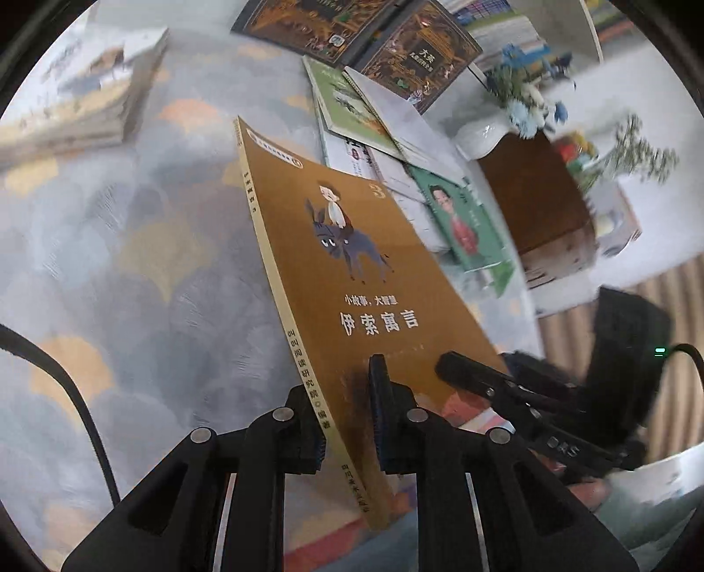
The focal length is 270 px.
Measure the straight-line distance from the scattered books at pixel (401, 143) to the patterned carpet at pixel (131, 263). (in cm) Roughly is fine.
31 cm

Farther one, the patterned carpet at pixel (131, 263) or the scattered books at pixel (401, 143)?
the scattered books

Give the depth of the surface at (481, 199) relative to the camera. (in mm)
517 mm

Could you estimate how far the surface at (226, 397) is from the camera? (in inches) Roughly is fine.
5 in

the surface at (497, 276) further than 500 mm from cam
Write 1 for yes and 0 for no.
0

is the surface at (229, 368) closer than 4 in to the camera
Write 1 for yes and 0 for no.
0

